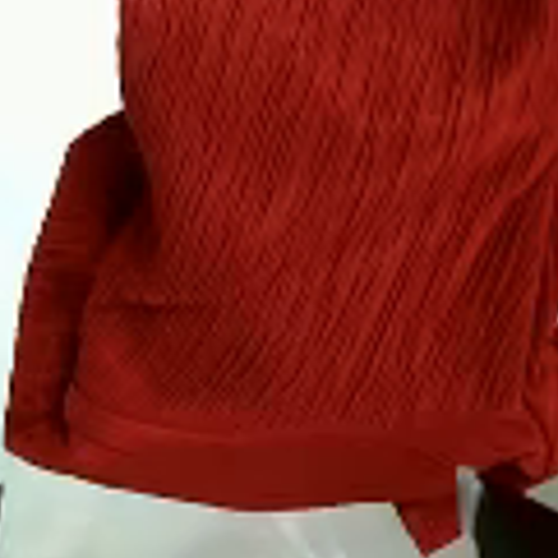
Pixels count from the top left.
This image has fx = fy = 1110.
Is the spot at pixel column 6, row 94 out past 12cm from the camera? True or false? true
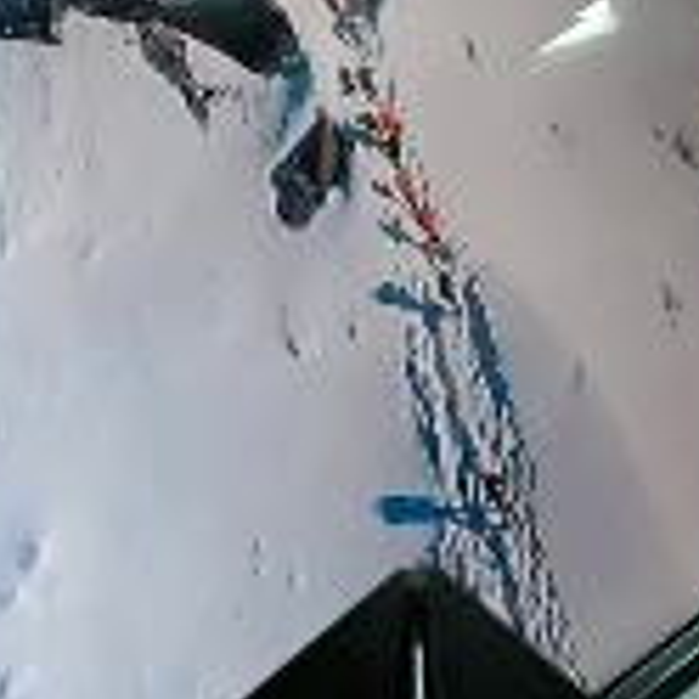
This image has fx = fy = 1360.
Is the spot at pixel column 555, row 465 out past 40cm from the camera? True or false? true
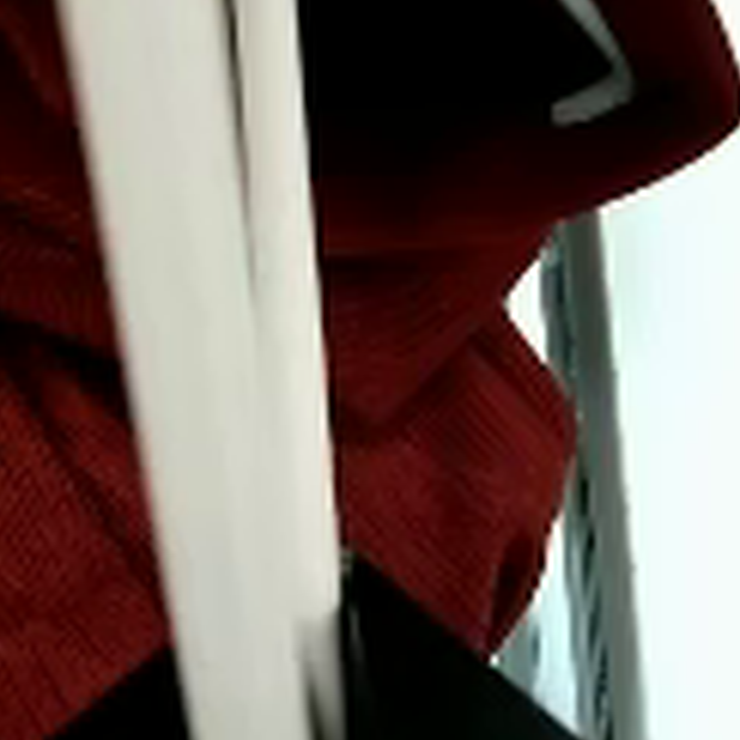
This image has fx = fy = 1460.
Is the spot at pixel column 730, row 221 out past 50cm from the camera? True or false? false
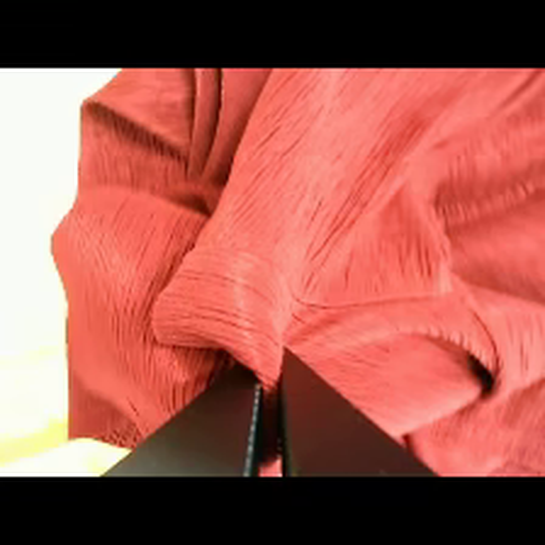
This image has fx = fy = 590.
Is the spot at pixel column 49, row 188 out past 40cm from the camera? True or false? false
